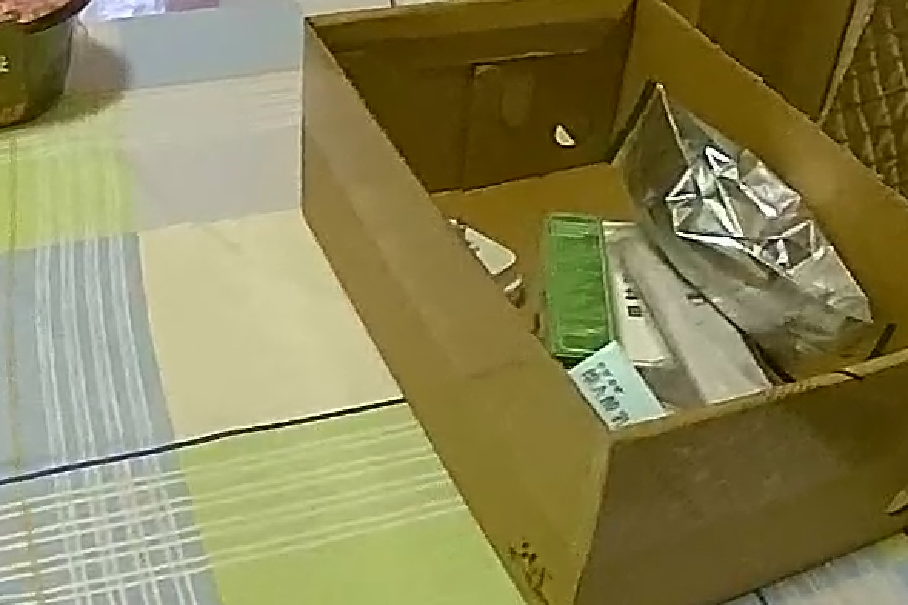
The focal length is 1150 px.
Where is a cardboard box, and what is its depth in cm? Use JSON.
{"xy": [482, 113], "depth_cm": 66.8}
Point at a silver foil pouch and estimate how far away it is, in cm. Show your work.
Location: (721, 217)
Endpoints: (694, 288), (790, 186)
Size in pixels = sqrt((790 - 694)^2 + (288 - 186)^2) = 140 px
Physical size ≈ 7.3 cm
Distance from the camera = focal length * physical size / size in pixels = 1150 * 7.3 / 140 = 60.0 cm
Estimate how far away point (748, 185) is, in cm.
57.1
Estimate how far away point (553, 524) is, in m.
0.430
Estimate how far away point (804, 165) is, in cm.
56.9
